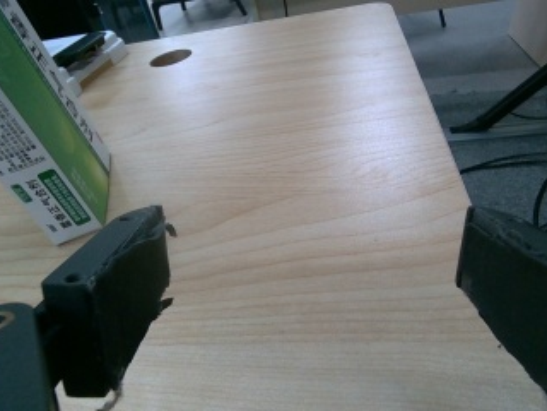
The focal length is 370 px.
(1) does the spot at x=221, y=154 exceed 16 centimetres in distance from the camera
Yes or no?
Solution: Yes.
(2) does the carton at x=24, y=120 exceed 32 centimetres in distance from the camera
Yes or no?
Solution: No.
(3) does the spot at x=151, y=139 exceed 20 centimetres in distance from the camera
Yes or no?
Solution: Yes.
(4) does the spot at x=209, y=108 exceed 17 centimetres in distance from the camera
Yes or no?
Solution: Yes.
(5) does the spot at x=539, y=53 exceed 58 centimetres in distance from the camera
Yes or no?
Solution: Yes.
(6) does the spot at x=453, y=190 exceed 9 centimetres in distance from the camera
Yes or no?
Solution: Yes.
